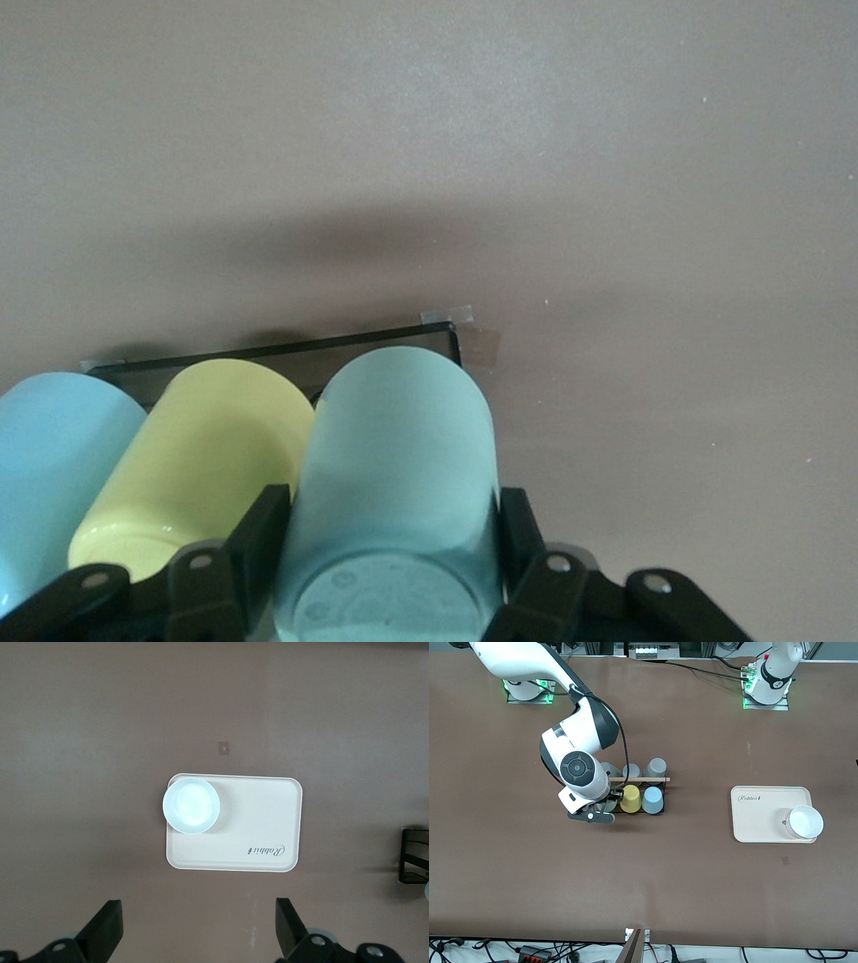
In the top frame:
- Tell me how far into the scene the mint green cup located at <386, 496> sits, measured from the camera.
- Its depth is about 11.9cm.
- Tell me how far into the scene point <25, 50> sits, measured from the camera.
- Its depth is about 25.9cm.
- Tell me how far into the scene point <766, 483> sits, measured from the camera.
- Its depth is about 34.3cm.
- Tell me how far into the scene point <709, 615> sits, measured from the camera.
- Its depth is about 9.5cm.
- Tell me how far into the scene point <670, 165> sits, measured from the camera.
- Its depth is about 28.1cm.
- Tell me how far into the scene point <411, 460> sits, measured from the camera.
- Its depth is about 13.1cm.
